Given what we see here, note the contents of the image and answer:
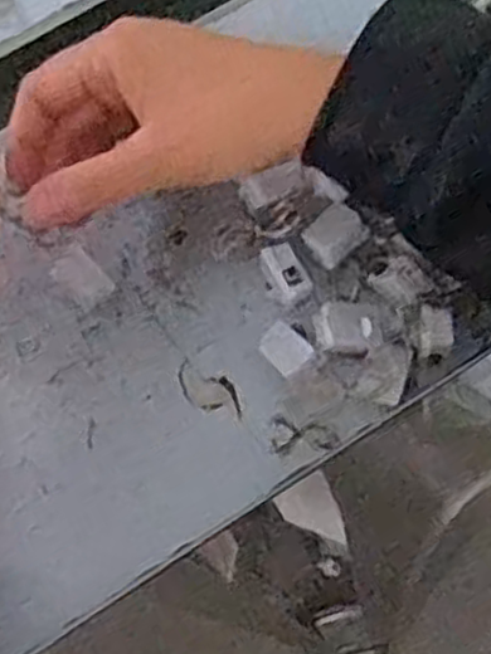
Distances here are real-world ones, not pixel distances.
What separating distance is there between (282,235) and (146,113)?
8.6cm

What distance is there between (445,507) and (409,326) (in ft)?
0.766

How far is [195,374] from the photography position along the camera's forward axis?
40.5cm

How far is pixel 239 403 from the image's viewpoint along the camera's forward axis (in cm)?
40.0

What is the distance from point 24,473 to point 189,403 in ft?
0.255

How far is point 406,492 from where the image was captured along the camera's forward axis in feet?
1.930

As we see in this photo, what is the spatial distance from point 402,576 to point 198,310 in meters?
0.260

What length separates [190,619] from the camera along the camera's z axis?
553mm

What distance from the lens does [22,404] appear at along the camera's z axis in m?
0.403

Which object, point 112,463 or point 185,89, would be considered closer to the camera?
point 185,89

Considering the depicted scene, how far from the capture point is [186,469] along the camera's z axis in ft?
1.290

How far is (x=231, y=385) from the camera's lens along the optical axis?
40.2 cm

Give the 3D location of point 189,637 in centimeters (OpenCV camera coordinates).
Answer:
(-3.4, 18.9, 54.7)

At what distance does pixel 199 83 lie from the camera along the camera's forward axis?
34.9cm

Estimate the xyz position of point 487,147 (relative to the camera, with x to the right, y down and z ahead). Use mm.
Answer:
(100, -74, 373)

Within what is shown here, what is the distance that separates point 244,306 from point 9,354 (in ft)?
0.356

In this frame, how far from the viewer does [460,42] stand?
1.194ft

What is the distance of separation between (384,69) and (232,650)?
35.4 cm

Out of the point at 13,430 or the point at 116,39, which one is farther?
the point at 13,430

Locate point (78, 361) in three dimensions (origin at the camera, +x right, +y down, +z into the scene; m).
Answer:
(-0.075, 0.016, 0.408)
